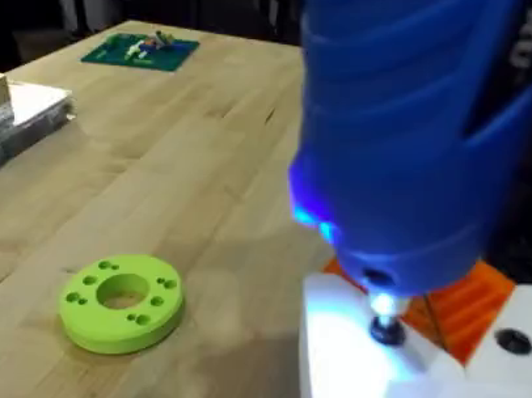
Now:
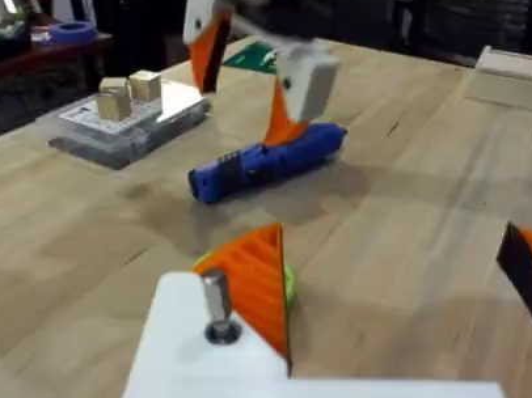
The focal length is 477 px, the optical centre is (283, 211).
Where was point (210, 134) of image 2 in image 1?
[73, 137]
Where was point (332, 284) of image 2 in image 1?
[222, 283]
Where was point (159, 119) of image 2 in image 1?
[10, 126]
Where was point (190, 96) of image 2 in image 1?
[47, 97]
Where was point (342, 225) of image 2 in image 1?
[227, 221]
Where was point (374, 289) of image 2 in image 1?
[265, 282]
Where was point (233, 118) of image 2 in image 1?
[99, 118]
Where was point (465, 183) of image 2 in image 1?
hidden
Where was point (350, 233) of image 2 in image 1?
[236, 228]
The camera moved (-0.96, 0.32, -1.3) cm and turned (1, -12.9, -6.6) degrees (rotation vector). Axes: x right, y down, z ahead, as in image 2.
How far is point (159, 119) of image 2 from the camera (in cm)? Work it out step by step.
Match in image 1: (10, 126)
Lens distortion: small
Without the rotation = (10, 126) rotated by (-1, 12.9, 6.6) degrees = (148, 120)
Disparity in x = 148 - 159 = -11 px
Pixels from centre = 148 - 283 = -135 px
Depth = (focal length × move right - pixels from centre × move ahead) / disparity = (477 × (-0.96) - (-135) × (-1.3)) / (-11) = (-457.92 - 175.5) / (-11) = -633.42 / (-11) = 57.6 cm
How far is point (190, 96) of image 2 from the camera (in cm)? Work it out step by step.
Match in image 1: (47, 97)
Lens distortion: small
Without the rotation = (47, 97) rotated by (-1, 12.9, 6.6) degrees = (182, 96)
Disparity in x = 182 - 190 = -8 px, too small to triangulate
Depth by eye ≈ 65.6 cm
